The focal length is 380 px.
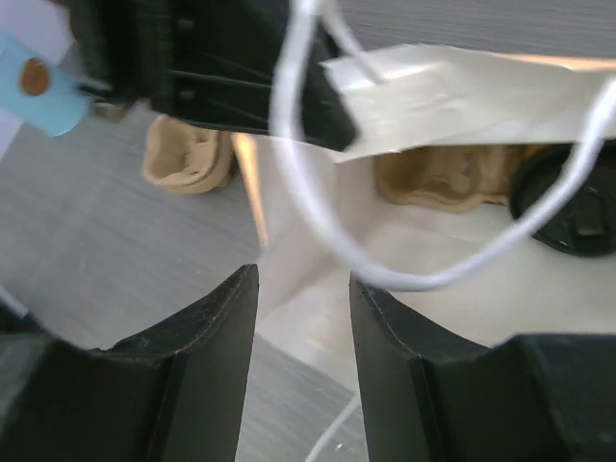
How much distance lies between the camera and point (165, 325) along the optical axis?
3.39 inches

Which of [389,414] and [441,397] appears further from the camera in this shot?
[389,414]

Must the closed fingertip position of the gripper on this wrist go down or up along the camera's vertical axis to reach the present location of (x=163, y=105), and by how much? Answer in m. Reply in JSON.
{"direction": "up", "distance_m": 0.068}

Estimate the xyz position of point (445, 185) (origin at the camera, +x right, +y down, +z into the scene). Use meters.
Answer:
(0.137, -0.046, 0.381)

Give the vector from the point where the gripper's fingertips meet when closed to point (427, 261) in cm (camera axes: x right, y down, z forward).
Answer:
(12.2, 1.3, 22.9)

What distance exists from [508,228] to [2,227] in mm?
751

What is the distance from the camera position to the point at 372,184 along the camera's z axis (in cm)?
41.6

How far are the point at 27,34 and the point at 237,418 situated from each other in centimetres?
81.5

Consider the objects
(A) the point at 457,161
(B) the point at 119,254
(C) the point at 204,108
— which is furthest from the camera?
(B) the point at 119,254

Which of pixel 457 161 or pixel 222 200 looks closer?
pixel 457 161

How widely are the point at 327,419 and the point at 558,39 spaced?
46.0cm

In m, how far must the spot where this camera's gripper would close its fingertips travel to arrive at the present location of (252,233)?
0.313

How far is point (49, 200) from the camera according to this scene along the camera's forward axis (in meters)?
0.600

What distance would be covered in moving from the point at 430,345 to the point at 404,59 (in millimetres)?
112

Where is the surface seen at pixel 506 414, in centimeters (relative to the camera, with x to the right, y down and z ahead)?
(2.1, 1.9, 3.9)

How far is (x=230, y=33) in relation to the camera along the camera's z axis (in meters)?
0.137

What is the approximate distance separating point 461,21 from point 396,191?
227 millimetres

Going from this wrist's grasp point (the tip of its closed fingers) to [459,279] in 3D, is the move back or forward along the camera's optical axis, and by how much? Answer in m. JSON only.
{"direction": "forward", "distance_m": 0.215}

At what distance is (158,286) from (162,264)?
29 millimetres

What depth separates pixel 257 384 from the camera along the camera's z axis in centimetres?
40.2

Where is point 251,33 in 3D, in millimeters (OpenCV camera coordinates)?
(-21, -72, 136)

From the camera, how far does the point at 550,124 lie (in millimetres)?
138

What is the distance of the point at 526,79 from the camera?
0.428ft

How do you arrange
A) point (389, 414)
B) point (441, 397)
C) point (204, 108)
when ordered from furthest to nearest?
1. point (204, 108)
2. point (389, 414)
3. point (441, 397)

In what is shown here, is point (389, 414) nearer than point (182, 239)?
Yes

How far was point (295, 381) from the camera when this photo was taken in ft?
1.280

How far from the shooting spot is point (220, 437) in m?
0.088
